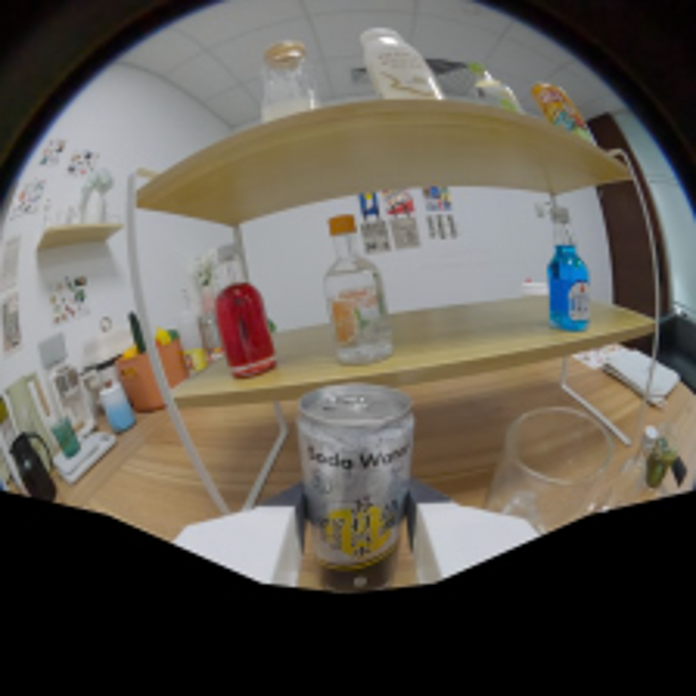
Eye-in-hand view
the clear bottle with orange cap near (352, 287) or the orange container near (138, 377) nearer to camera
clear bottle with orange cap

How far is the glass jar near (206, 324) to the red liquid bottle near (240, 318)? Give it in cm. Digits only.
50.3

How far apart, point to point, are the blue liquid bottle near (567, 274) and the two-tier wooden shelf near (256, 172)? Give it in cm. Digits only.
25.5

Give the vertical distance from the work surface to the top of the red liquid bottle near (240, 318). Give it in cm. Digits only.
24.9

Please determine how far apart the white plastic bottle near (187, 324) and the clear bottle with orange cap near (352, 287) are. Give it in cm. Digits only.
61.1

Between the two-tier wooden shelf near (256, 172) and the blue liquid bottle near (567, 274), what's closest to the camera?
blue liquid bottle

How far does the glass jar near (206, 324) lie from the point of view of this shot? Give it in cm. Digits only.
59.9

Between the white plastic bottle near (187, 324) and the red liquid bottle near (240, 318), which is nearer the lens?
red liquid bottle

